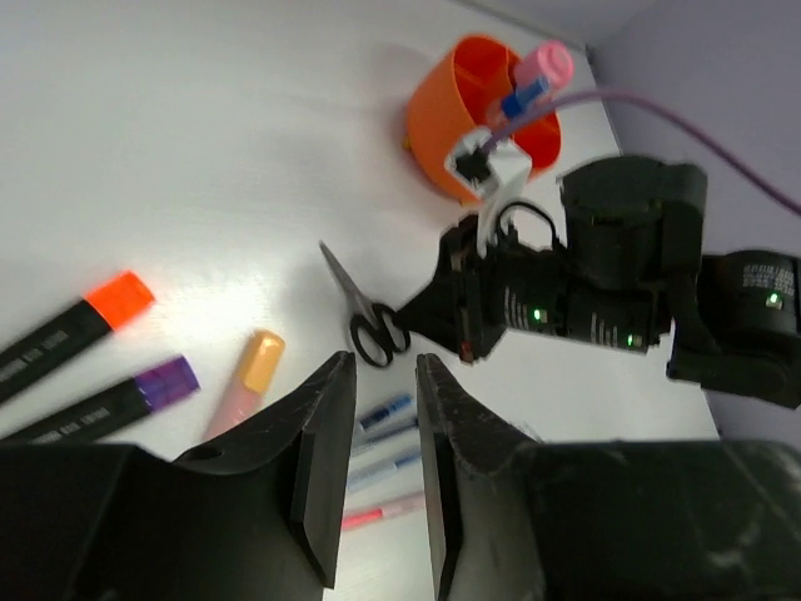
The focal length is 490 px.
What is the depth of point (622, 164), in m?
0.263
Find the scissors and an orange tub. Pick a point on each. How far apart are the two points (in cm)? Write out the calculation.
Scissors: pixel (373, 319), depth ~ 41.5 cm
Orange tub: pixel (448, 103), depth ~ 43.4 cm
Difference across the image ~ 20.3 cm
Depth difference = 43.4 - 41.5 = 1.9 cm
Distance = sqrt(difference across the image**2 + depth difference**2) = sqrt(20.3**2 + 1.9**2) = 20.4 cm
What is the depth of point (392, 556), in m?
0.366
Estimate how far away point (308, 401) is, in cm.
10.1
